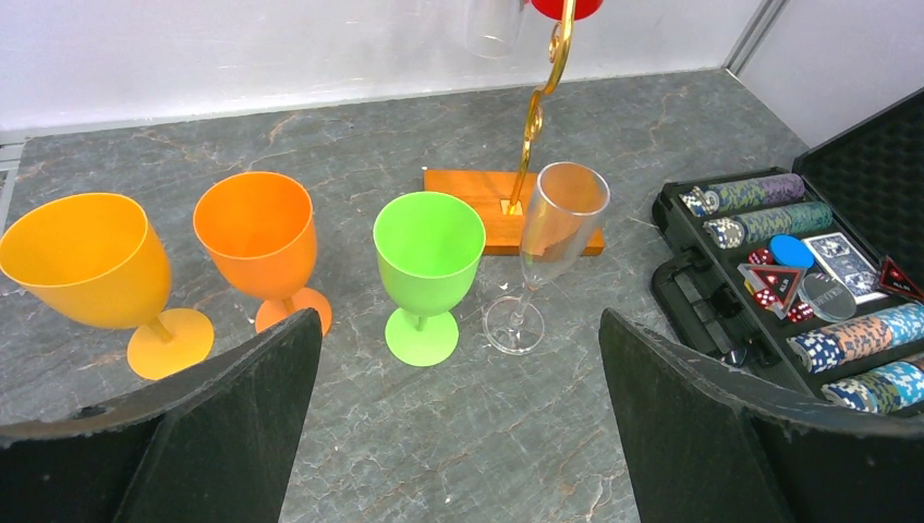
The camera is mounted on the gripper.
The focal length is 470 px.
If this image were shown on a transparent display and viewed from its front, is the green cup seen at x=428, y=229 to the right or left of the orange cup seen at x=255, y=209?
right

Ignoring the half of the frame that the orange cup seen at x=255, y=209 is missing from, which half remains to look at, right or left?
left

